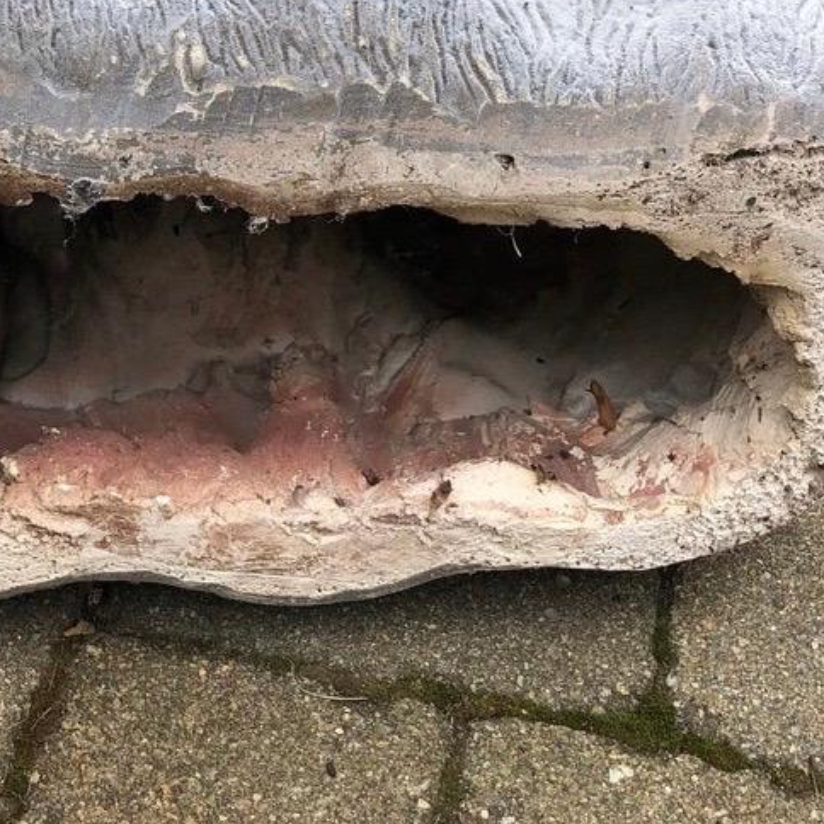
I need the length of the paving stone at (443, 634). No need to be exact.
193 millimeters
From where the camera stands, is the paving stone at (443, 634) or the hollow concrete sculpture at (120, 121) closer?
the hollow concrete sculpture
